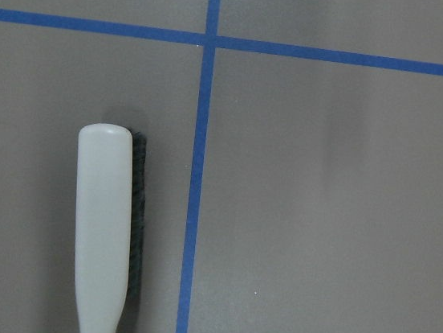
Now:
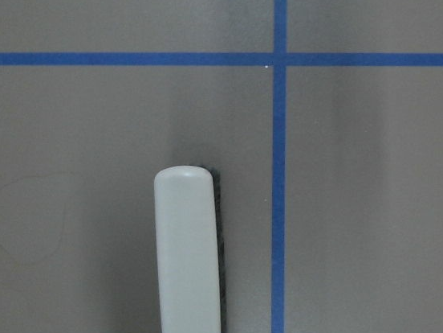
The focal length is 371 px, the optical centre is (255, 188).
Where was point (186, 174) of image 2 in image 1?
[109, 131]
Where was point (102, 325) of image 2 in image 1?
[26, 264]
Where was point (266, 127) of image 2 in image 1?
[192, 100]
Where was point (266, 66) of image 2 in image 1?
[198, 45]
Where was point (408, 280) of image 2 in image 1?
[303, 245]
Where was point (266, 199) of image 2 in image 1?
[186, 165]
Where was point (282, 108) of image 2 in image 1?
[208, 85]
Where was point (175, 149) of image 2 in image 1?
[107, 111]
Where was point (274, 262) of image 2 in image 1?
[189, 221]
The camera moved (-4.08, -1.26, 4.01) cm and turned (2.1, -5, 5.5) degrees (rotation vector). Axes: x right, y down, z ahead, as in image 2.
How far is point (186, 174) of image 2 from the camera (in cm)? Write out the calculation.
Match in image 1: (109, 131)
Lens distortion: small
Without the rotation = (109, 131) rotated by (-2.1, 5, -5.5) degrees = (142, 159)
Shift in x = 142 - 186 = -44 px
Pixels from centre = 142 - 255 = -113 px
Depth = (focal length * move right - pixels from centre * move ahead) / shift = (371 * (-4.08) - (-113) * 4.01) / (-44) = (-1513.68 - (-453.13)) / (-44) = -1060.55 / (-44) = 24.1 cm
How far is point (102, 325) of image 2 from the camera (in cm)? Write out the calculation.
Match in image 1: (26, 264)
Lens distortion: small
Without the rotation = (26, 264) rotated by (-2.1, 5, -5.5) degrees = (75, 294)
Shift in y = 294 - 325 = -31 px
Pixels from centre = 294 - 188 = 106 px
Depth = (focal length * move down - pixels from centre * move ahead) / shift = (371 * (-1.26) - 106 * 4.01) / (-31) = (-467.46 - 425.06) / (-31) = -892.52 / (-31) = 28.8 cm
